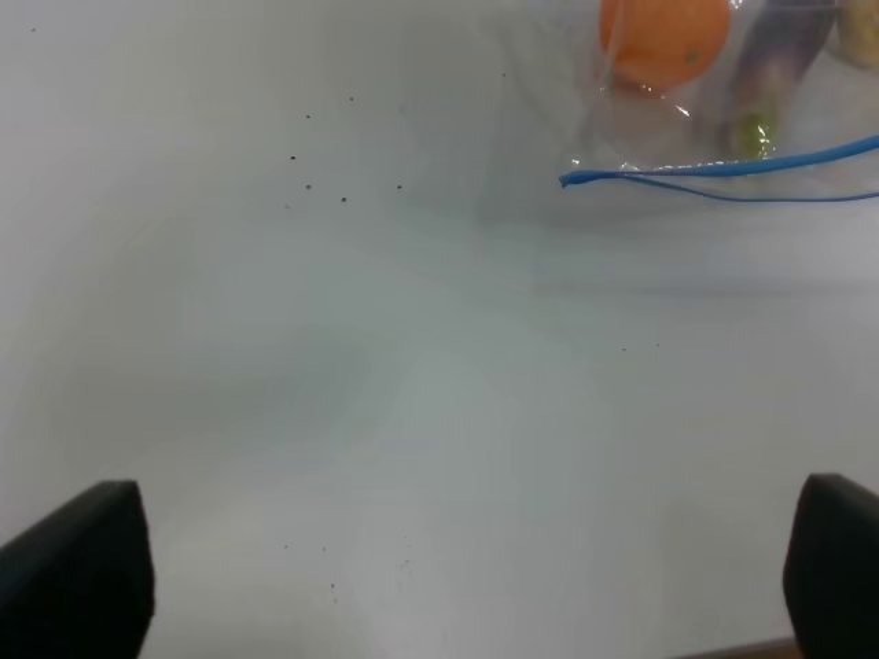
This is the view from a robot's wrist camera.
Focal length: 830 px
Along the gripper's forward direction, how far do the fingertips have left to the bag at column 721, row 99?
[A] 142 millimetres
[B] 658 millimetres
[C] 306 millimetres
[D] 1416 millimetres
C
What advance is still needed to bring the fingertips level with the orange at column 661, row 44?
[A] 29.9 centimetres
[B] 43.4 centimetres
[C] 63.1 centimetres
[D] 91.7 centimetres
A
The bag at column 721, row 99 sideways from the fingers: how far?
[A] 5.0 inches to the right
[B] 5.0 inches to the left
A
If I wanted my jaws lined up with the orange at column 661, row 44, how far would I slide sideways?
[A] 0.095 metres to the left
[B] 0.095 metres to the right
B
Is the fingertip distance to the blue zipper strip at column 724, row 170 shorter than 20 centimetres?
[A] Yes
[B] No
B
